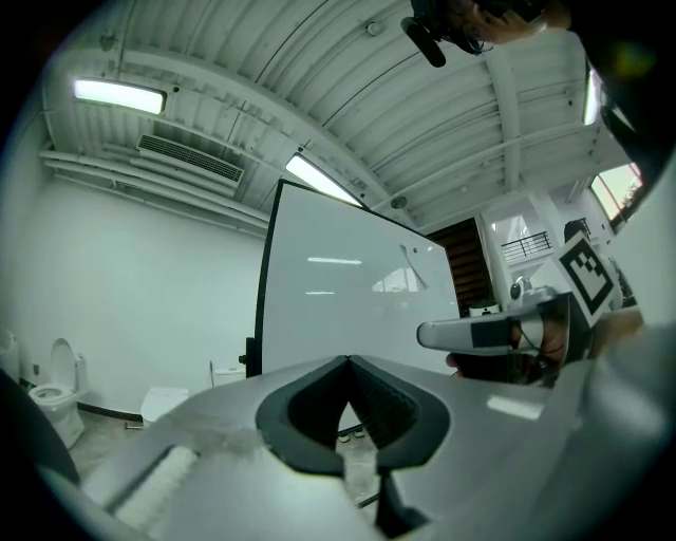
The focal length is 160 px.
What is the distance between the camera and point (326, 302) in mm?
501

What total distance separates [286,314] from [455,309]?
103.5 centimetres

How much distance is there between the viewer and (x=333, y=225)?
1.997 ft

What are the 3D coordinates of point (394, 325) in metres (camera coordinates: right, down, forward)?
(0.220, 0.219, 0.610)

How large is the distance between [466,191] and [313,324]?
265.6cm

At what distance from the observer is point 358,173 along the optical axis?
1529mm

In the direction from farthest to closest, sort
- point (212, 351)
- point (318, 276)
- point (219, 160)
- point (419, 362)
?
point (212, 351), point (219, 160), point (419, 362), point (318, 276)

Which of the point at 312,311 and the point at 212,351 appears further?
the point at 212,351

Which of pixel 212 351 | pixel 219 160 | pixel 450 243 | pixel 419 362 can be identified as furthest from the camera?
pixel 450 243

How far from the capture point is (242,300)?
192.9 cm

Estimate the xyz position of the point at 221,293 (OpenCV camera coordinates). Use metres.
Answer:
(-1.547, 0.275, 1.787)

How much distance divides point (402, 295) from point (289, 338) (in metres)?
0.507

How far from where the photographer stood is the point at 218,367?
150.2 cm

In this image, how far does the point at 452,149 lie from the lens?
49.81 inches

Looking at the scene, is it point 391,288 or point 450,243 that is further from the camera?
point 450,243

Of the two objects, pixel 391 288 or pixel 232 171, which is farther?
pixel 232 171

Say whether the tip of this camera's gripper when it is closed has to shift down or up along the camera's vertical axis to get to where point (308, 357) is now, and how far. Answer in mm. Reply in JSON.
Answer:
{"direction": "down", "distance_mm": 193}

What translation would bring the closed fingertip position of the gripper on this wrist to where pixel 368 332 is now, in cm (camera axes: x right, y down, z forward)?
(9.1, 16.2, 43.4)

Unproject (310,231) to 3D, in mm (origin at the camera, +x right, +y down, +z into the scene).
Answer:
(-107, -142, 549)

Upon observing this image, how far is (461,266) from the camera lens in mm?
2682

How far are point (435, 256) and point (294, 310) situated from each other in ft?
3.075

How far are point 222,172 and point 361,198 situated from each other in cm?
171.9

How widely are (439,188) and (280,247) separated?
89.67 inches

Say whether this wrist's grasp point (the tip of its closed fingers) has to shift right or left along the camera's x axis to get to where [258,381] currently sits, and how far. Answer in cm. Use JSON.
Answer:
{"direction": "left", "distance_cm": 5.0}

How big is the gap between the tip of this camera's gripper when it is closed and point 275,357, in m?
0.368

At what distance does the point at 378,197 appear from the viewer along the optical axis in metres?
1.975

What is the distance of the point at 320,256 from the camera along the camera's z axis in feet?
1.771
